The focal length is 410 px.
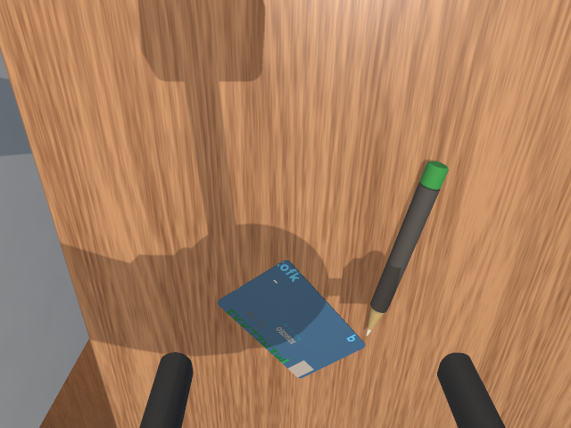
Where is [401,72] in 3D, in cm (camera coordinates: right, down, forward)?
(5.1, -6.2, 17.9)

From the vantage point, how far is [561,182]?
205 millimetres

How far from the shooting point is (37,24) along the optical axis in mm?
171

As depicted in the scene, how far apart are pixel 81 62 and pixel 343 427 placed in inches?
11.52

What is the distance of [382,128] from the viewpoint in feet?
0.629

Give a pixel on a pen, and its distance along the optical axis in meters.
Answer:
[407,239], 0.210 meters

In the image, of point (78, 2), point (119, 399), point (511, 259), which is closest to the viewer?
point (78, 2)

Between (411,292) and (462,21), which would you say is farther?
(411,292)

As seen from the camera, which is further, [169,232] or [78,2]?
[169,232]

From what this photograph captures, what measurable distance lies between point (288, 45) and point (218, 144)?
56mm

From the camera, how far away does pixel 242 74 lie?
0.180 meters

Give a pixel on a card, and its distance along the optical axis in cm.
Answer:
(292,320), 25.2 cm

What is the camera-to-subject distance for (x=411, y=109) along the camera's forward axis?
0.187 meters

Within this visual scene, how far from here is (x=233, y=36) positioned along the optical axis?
172 millimetres

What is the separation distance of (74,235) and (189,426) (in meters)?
0.176

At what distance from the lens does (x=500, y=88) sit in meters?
0.182

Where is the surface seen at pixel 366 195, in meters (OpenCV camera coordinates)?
(0.041, -0.009, 0.209)

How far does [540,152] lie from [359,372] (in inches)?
6.87

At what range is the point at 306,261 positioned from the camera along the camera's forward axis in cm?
23.0
